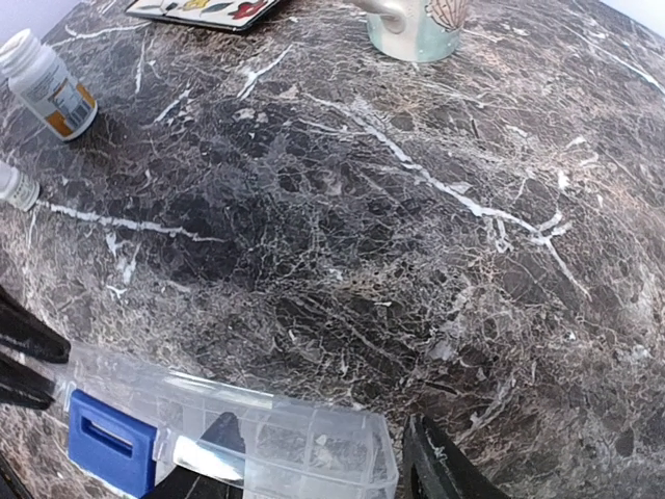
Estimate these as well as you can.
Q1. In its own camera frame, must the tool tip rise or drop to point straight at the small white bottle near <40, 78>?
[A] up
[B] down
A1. [A] up

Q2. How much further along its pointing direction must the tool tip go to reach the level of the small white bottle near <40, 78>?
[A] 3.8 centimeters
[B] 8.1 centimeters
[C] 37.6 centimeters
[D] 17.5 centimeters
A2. [D] 17.5 centimeters

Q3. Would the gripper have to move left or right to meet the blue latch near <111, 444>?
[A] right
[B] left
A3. [B] left

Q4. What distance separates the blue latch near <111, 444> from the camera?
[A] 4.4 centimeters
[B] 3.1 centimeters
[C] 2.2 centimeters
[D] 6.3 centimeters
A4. [D] 6.3 centimeters

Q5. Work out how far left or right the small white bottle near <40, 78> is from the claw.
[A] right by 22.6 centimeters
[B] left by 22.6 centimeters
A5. [B] left by 22.6 centimeters

